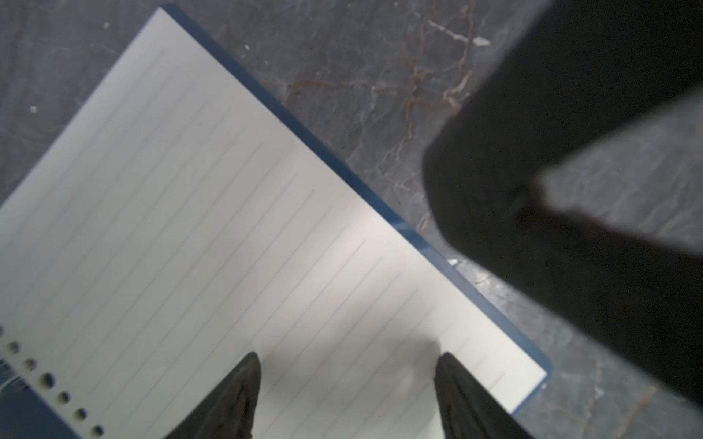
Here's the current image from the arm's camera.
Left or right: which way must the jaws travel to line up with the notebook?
left
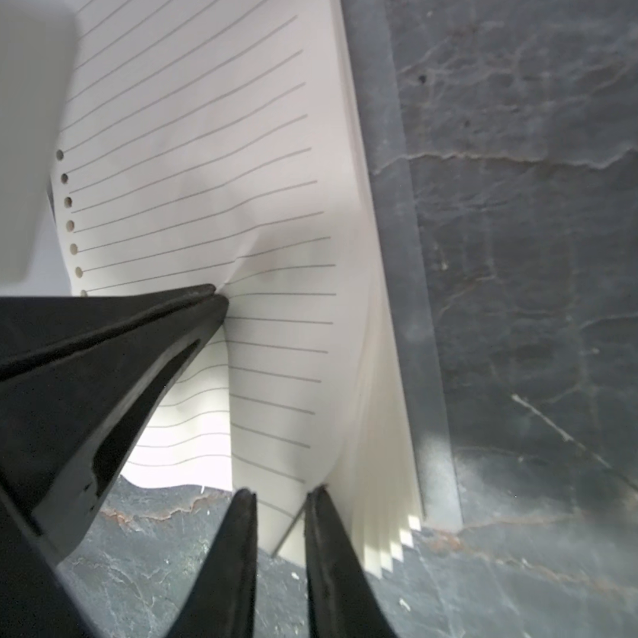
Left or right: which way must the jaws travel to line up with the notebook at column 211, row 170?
left
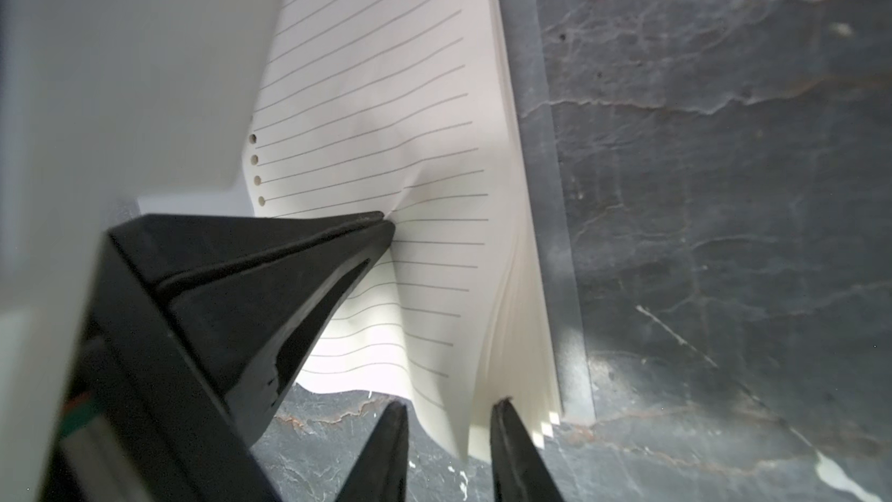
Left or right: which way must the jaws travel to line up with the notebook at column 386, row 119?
left
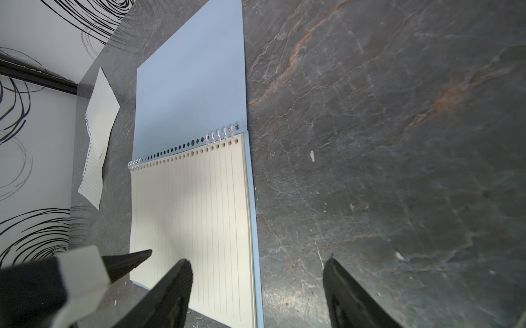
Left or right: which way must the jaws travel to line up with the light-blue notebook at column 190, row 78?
left
